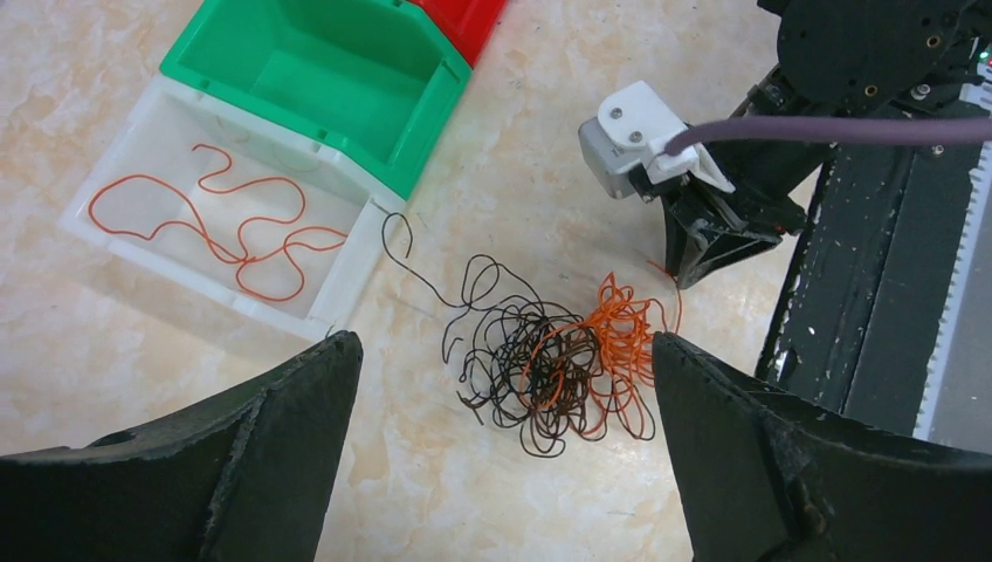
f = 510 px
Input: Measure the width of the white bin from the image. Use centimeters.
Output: 11.8
